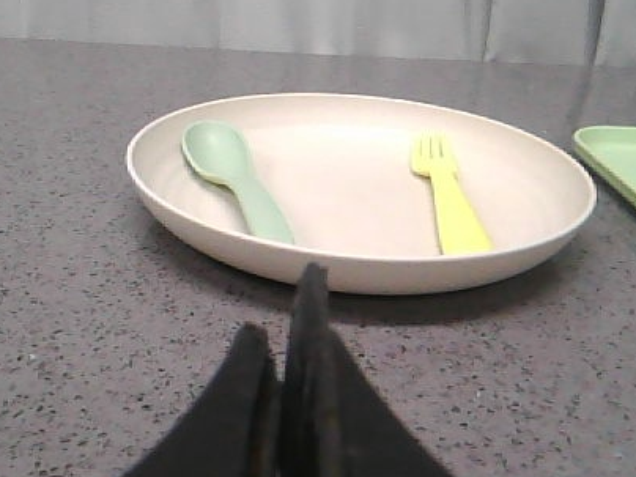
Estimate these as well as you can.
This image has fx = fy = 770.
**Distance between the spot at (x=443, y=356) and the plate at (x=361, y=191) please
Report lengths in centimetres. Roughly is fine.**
16

